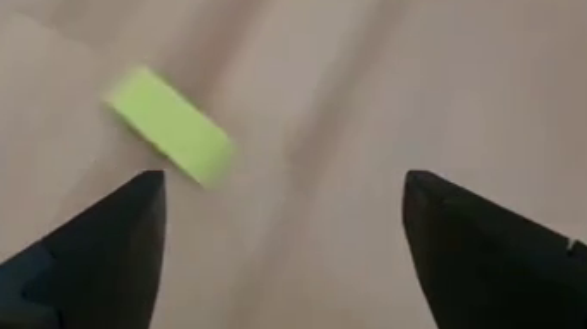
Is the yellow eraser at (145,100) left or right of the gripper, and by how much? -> 4.2 centimetres left
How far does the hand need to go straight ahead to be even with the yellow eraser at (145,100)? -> 9.7 centimetres
